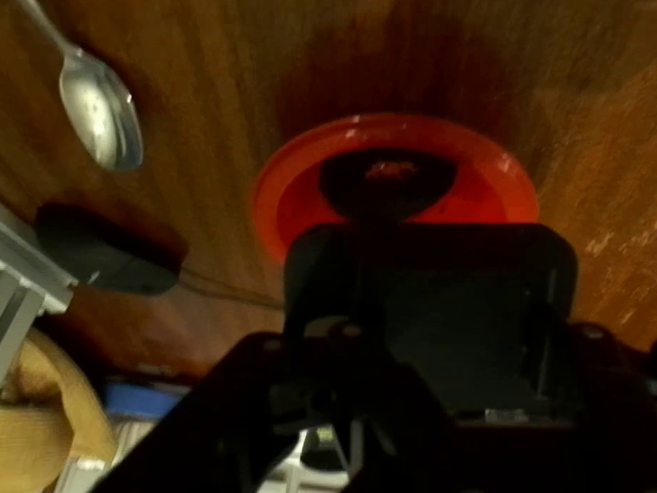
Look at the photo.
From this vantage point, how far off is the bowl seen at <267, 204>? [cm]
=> Approximately 27.9 cm.
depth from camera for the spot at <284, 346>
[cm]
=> Its depth is about 11.7 cm.
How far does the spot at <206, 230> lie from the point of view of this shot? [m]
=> About 0.383 m from the camera.
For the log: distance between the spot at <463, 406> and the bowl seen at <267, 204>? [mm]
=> 158 mm or so.
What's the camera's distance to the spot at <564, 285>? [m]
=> 0.148 m from the camera.
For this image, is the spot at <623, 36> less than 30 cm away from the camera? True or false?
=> True.
